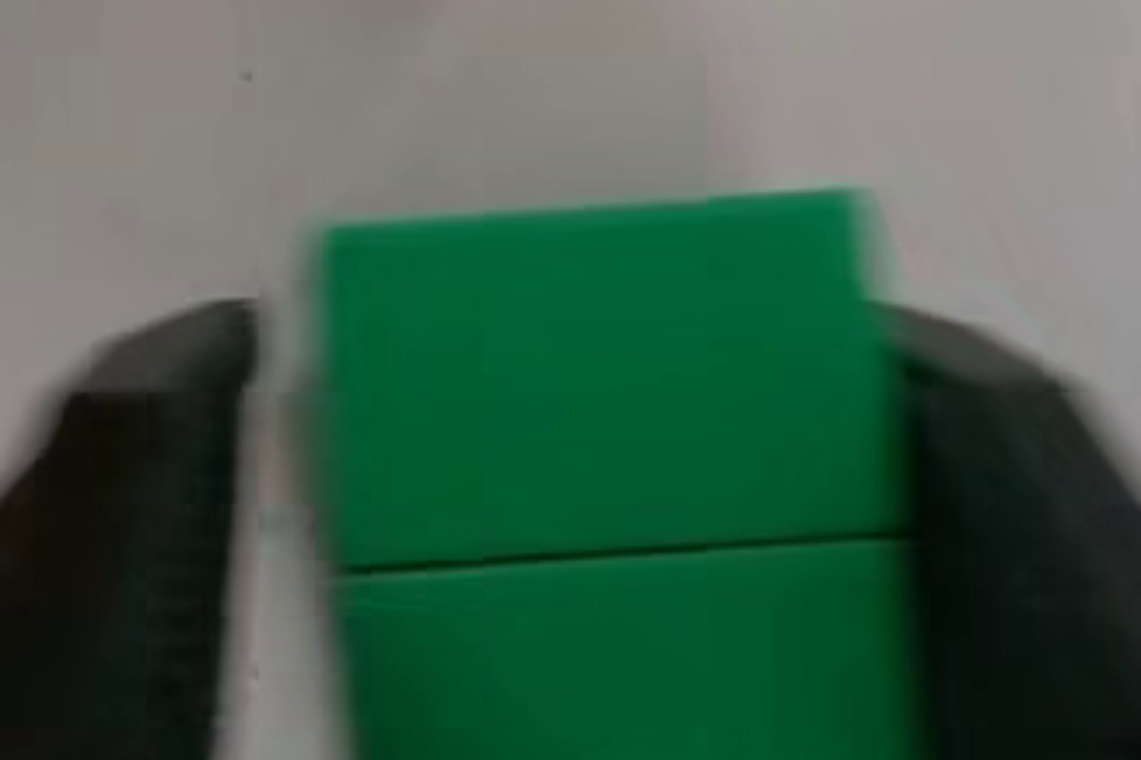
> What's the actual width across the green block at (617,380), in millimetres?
approximately 20 millimetres
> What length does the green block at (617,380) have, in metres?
approximately 0.034 metres
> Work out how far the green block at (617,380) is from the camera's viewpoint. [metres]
approximately 0.081 metres
